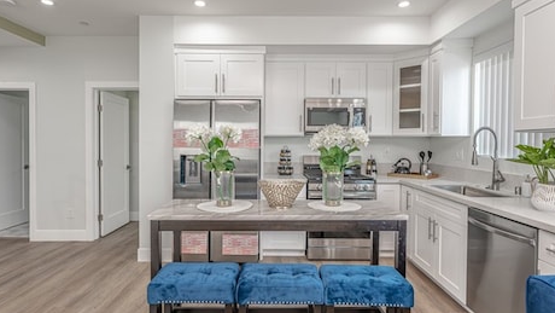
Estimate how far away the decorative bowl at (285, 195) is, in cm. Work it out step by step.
Opposite edges: (259, 184), (305, 184)
True size ≈ 29.8 cm
Size in the image = 305 - 259 = 46 px
Focal length ≈ 340 px
Distance = focal length · true size / size in the image = 340 · 29.8 / 46 = 220.3 cm
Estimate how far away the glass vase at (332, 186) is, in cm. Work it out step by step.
Opposite edges: (332, 171), (332, 207)
True size ≈ 24.0 cm
Size in the image = 207 - 171 = 36 px
Distance = focal length · true size / size in the image = 340 · 24.0 / 36 = 226.7 cm
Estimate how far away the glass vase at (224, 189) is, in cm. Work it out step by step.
Opposite edges: (223, 170), (223, 207)
True size ≈ 24.3 cm
Size in the image = 207 - 170 = 37 px
Distance = focal length · true size / size in the image = 340 · 24.3 / 37 = 223.3 cm
